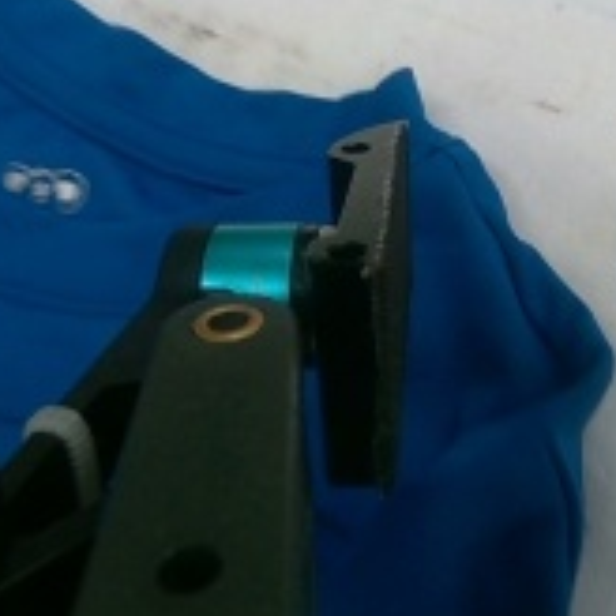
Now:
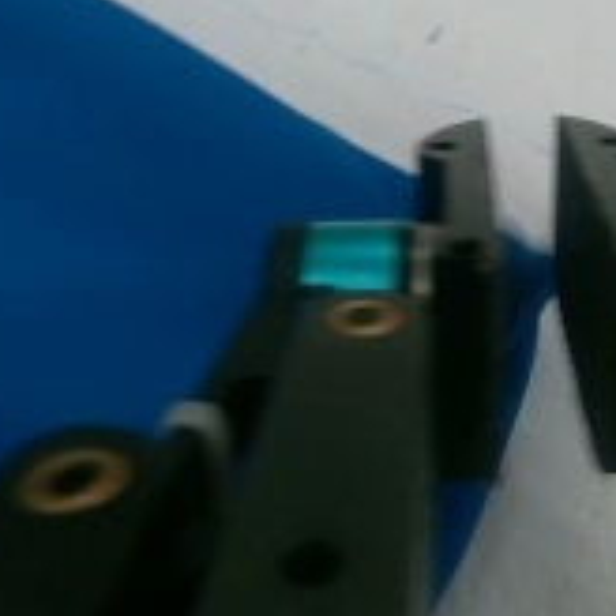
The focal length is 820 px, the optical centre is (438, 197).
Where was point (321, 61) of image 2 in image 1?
[581, 17]
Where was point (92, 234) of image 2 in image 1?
hidden
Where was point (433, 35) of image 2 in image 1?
out of view
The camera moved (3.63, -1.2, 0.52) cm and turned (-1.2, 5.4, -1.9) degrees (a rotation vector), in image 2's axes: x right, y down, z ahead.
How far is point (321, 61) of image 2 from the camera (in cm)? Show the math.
In image 1: (581, 17)
Lens distortion: small
With the camera's turn undone = (581, 17) rotated by (1.2, -5.4, 1.9) degrees = (509, 5)
Disparity in x = 509 − 321 = 188 px
Pixels from centre = 509 − 438 = 71 px
Depth = (focal length × move right − pixels from centre × move ahead) ÷ disparity = (820 × 3.63 − 71 × 0.52) ÷ 188 = (2976.6 − 36.92) ÷ 188 = 2939.68 ÷ 188 = 15.6 cm
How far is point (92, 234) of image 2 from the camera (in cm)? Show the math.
In image 1: hidden, so can't triangulate
Depth ≈ 13.2 cm
